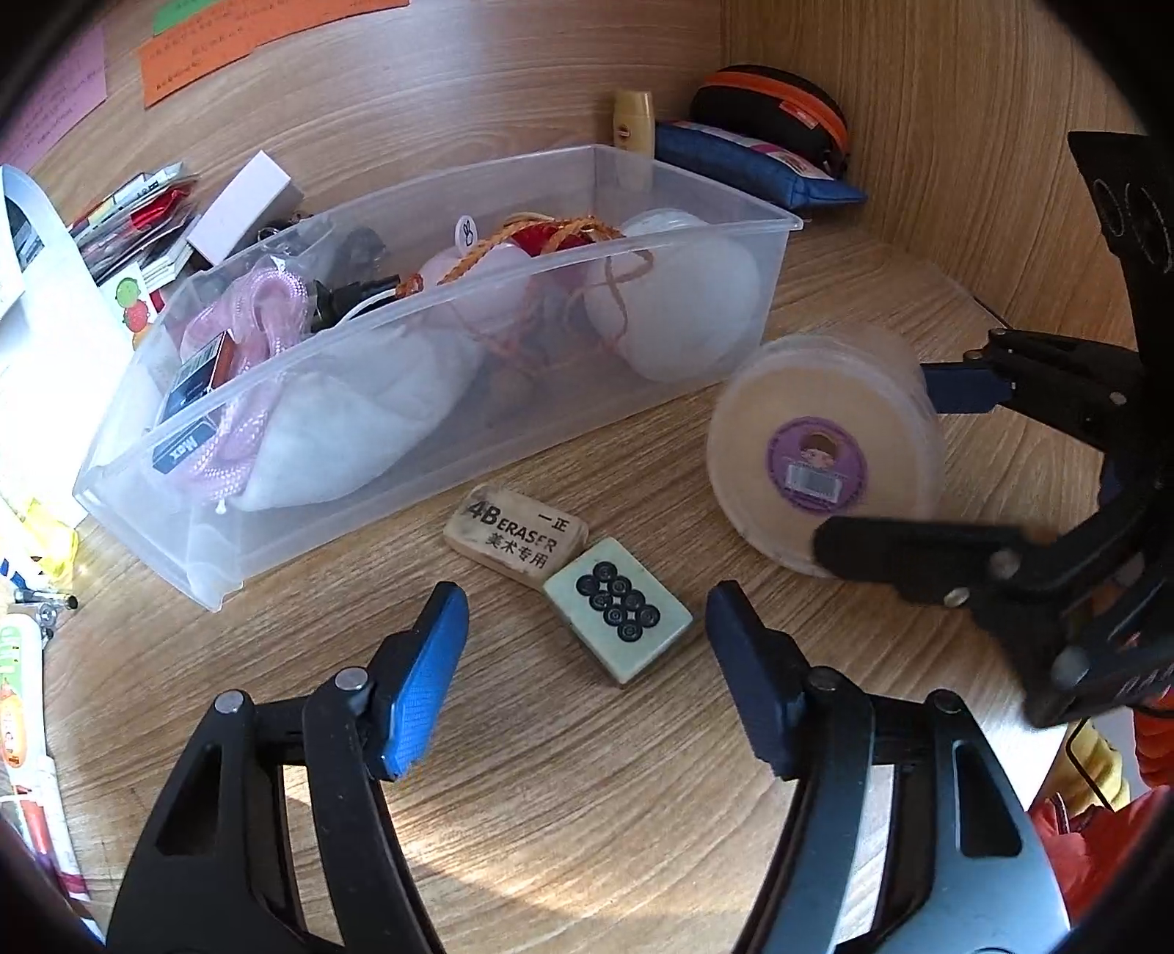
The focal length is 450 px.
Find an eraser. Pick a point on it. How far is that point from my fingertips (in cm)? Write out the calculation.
Where the fingertips would meet: at (586, 592), depth ≈ 13.1 cm
Eraser: at (515, 534), depth ≈ 13.2 cm
Forward = object depth - fingertip depth = 13.2 - 13.1 = 0.1 cm
Right of the fingertips ≈ -2.1 cm
Down from the fingertips ≈ -1.7 cm
Total distance = sqrt(forward^2 + right^2 + down^2) = sqrt(0.1^2 + (-2.1)^2 + (-1.7)^2) = 2.7 cm
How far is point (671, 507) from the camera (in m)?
0.147
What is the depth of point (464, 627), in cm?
11.0
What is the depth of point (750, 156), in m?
0.266
